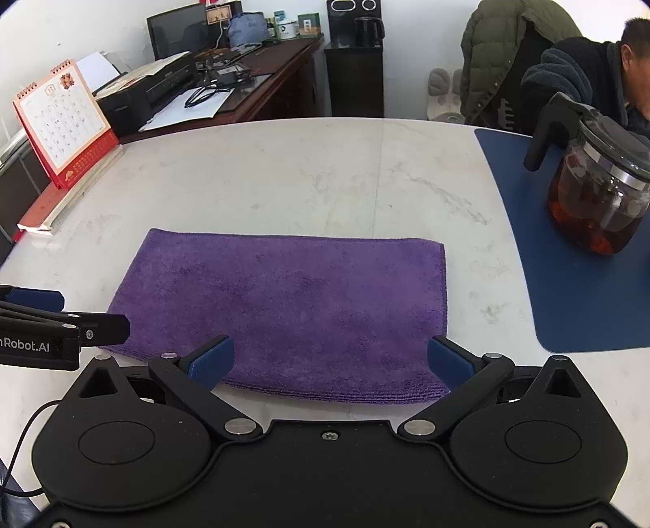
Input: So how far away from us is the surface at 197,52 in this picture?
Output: 117.6 cm.
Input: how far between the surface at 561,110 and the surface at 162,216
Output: 51.4 cm.
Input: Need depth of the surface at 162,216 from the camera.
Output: 36.1 cm.
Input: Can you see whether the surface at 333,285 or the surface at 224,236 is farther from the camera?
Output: The surface at 224,236.
